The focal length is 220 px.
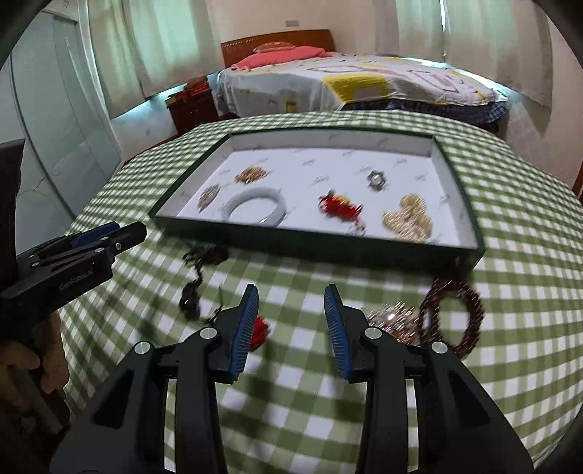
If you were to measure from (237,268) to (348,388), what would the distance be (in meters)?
0.134

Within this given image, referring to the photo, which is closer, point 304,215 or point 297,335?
point 297,335

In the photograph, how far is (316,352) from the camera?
0.444ft

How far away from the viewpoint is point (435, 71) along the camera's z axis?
2.793 feet

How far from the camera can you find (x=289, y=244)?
0.179 metres

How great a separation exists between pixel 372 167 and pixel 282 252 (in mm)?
169

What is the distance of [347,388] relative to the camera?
0.114 m

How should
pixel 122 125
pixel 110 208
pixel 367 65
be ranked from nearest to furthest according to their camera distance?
pixel 110 208, pixel 367 65, pixel 122 125

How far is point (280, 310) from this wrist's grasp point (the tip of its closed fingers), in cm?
3.8

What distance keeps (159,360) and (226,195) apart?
0.235m

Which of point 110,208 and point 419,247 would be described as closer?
point 419,247

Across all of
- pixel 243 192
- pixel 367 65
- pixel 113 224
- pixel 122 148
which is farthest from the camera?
pixel 122 148

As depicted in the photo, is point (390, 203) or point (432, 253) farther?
point (390, 203)

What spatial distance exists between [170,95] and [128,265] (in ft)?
7.293

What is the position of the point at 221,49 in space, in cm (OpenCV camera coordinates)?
(-72.5, -191.8, 164.8)

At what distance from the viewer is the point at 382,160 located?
10.85 inches

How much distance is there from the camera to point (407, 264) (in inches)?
6.18

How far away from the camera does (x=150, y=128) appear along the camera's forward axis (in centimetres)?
193.8

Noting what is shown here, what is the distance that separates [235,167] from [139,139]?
2512mm

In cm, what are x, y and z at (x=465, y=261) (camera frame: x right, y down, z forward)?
(13.3, 2.0, 13.4)

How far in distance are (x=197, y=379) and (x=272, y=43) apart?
2540 millimetres

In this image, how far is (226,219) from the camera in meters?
0.235

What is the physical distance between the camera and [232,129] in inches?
18.18

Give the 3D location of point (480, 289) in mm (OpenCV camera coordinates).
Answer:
(159, 46, 135)

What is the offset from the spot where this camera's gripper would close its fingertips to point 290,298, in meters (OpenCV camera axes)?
(-0.002, 0.012, 0.037)

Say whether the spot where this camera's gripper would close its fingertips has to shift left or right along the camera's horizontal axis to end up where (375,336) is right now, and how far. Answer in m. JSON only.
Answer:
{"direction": "right", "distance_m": 0.030}

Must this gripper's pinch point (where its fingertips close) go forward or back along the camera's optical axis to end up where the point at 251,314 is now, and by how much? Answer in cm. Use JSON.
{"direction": "back", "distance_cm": 2.8}
